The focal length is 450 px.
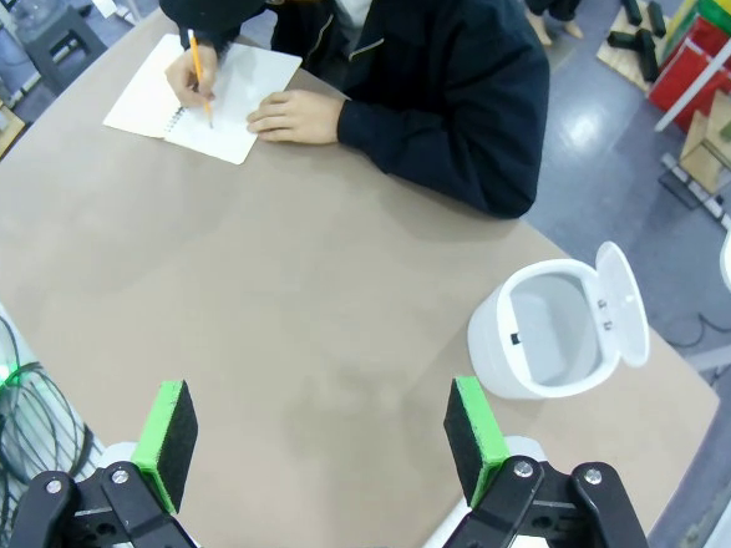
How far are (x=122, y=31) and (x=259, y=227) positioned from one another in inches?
77.82

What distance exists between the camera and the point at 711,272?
149.8 cm

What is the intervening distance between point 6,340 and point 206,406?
1.654ft

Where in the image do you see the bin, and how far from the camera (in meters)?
[547, 334], 0.536 meters

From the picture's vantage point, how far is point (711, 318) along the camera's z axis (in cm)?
144.8

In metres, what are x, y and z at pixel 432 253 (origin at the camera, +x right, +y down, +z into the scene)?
(0.085, -0.026, 0.570)

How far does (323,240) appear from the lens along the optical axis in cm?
57.4

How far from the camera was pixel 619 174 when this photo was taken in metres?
1.597

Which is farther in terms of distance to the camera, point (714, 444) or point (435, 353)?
point (714, 444)

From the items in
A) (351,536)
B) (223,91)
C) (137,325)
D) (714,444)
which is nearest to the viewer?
(351,536)

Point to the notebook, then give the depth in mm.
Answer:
(229,103), 633 mm

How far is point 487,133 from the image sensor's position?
0.508 metres

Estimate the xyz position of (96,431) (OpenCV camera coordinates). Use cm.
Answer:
(-35.8, 20.9, 50.2)

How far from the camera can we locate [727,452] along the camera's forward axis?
51.53 inches

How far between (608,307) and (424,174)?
0.268 m

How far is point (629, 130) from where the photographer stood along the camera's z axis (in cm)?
165.8

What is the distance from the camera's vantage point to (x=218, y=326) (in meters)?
0.544

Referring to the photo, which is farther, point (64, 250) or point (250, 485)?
point (64, 250)

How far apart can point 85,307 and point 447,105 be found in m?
0.564
